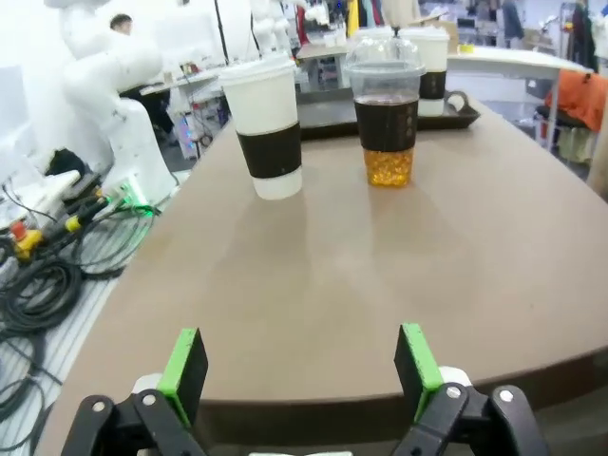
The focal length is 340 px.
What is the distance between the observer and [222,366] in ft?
0.76

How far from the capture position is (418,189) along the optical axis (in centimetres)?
39.7

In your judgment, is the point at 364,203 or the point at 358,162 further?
the point at 358,162

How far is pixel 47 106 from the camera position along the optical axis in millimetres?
2306

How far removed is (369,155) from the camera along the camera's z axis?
39.1 centimetres

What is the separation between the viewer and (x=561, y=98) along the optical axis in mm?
2036

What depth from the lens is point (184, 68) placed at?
6.869 ft

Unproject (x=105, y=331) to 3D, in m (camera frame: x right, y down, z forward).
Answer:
(-0.183, 0.086, 0.271)

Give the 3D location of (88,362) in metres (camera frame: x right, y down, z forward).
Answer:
(-0.186, 0.108, 0.242)

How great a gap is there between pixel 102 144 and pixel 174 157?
0.85 metres

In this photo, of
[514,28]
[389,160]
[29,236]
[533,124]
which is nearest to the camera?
[389,160]

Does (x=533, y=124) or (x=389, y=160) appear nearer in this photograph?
(x=389, y=160)

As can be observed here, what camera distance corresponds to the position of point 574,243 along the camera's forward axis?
0.896 feet

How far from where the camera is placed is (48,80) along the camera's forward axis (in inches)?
89.48

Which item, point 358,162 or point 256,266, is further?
point 358,162

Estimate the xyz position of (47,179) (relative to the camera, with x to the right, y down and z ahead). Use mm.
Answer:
(-882, -200, 934)

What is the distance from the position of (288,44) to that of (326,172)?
2.65 m

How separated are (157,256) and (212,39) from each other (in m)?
2.46

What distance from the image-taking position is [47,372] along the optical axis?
0.39m

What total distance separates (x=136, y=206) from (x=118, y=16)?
3.06 m

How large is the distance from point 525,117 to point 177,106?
364.1 centimetres

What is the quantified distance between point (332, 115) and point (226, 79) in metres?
0.38

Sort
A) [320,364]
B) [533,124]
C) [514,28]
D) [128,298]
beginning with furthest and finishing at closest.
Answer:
1. [514,28]
2. [533,124]
3. [128,298]
4. [320,364]
